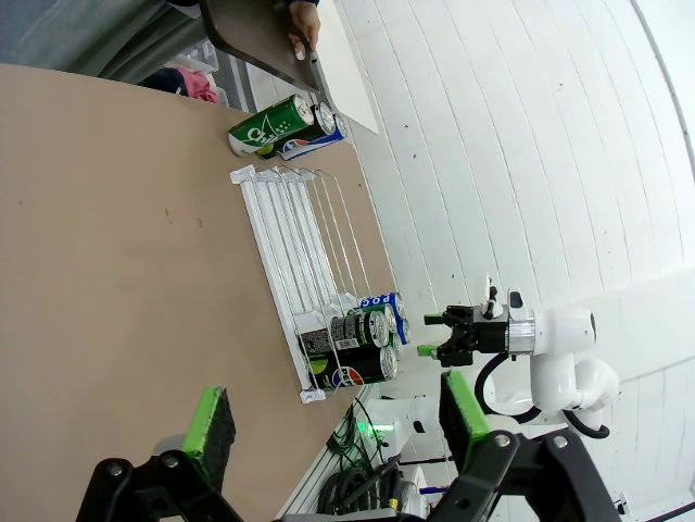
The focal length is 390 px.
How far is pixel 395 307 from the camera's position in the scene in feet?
2.333

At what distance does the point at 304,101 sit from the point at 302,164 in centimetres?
26.5

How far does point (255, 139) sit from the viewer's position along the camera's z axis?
1.832 ft

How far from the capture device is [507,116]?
1474 mm

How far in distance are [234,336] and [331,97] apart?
2.851 feet

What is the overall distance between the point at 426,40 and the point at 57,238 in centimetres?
167.1

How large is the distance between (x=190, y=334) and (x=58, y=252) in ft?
0.594

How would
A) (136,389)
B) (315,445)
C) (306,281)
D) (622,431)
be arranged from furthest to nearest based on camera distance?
1. (622,431)
2. (306,281)
3. (315,445)
4. (136,389)

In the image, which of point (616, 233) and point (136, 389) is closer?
point (136, 389)

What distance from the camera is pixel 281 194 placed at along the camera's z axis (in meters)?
0.685

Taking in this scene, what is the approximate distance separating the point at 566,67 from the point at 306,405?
162.1 centimetres

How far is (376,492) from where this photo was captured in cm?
108.1

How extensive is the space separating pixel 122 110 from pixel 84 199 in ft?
0.423

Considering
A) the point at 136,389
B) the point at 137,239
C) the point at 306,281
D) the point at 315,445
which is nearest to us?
the point at 136,389

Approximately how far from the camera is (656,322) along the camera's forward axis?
140.1 cm

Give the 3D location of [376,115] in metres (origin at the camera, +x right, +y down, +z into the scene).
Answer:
(0.131, -0.669, 1.661)

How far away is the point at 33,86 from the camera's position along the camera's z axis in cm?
26.3

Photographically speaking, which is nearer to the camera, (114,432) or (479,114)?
(114,432)

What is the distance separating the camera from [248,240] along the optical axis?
567mm

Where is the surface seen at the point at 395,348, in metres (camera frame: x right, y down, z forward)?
(0.082, 0.136, 0.644)

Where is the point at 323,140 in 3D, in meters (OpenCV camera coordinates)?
(-0.041, -0.217, 0.657)

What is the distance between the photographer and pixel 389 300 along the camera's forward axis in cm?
72.1

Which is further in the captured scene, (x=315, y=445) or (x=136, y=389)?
(x=315, y=445)
